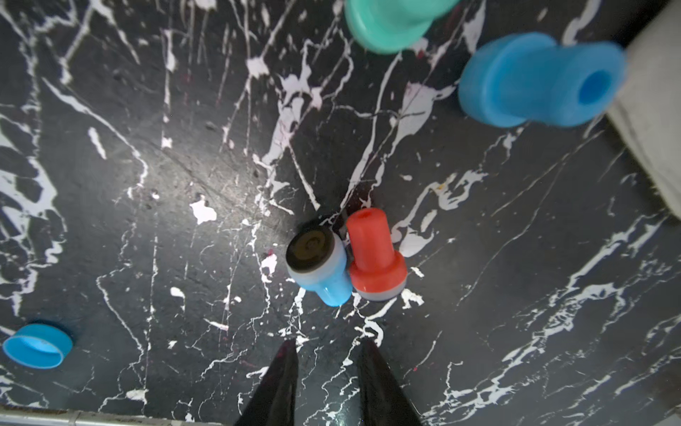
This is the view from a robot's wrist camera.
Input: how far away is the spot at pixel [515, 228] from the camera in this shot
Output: About 126 millimeters
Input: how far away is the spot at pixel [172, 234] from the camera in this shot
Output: About 112 millimeters
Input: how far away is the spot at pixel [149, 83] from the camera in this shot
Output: About 84 millimeters
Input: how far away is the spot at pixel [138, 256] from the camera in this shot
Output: About 116 millimeters
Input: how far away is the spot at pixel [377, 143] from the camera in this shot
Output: About 100 millimeters
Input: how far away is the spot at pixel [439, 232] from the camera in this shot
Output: About 123 millimeters
